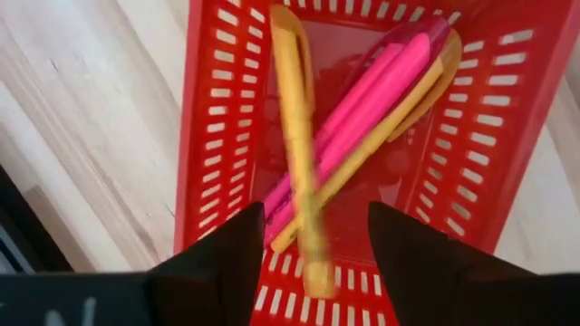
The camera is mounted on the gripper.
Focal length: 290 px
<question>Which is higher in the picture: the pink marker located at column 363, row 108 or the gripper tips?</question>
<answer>In the picture, the pink marker located at column 363, row 108 appears higher than the gripper tips.</answer>
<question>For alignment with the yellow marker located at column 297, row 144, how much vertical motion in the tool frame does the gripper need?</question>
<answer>Looks like 1.8 cm up.</answer>
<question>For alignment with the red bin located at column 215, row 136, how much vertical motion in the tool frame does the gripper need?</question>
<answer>Looks like 2.6 cm up.</answer>
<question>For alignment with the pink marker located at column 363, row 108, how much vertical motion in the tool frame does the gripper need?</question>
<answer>Looks like 3.5 cm up.</answer>
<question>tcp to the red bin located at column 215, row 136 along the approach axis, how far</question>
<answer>Looks like 1.9 cm.</answer>
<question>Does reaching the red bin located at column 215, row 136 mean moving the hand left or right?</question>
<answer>The answer is left.</answer>
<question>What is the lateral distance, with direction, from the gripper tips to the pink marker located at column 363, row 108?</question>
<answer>Maybe 2.2 cm right.</answer>
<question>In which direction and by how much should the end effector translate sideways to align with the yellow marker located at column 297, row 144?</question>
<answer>Estimate: 0.8 cm left.</answer>
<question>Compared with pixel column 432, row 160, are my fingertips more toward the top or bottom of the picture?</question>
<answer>The fingertips are closer to the bottom edge than pixel column 432, row 160.</answer>
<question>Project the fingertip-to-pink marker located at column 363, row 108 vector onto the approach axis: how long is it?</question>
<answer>3.5 cm.</answer>
